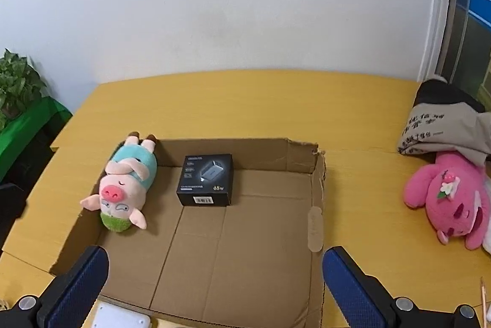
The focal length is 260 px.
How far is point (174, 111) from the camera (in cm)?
76.0
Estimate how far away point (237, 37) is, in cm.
77.9
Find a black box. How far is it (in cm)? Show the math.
Pixel: (206, 180)
Edges: (179, 180), (232, 180)
Size in pixels = 232 − 179 = 53 px
True size ≈ 10.3 cm
Distance from the camera = focal length × true size ÷ size in pixels = 260 × 10.3 ÷ 53 = 50.5 cm
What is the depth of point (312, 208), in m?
0.396
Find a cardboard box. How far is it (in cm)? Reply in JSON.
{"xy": [241, 266], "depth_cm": 42.0}
